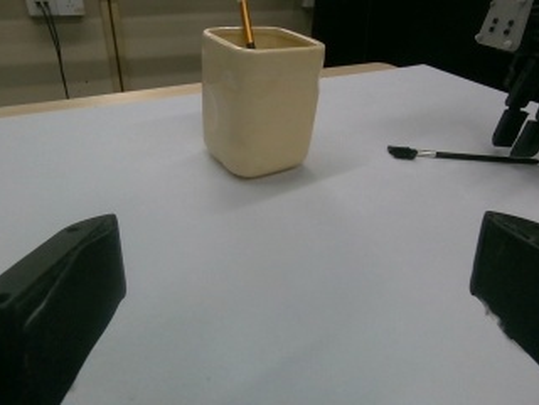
**Question:** Ignore everything else; how wide is the cream square cup located at [260, 81] in centimetres? Just the number.
**Answer:** 9.8

**Question:** What's the range from the camera to the cream square cup located at [260, 81] in centimetres? Just the number.
**Answer:** 26.6

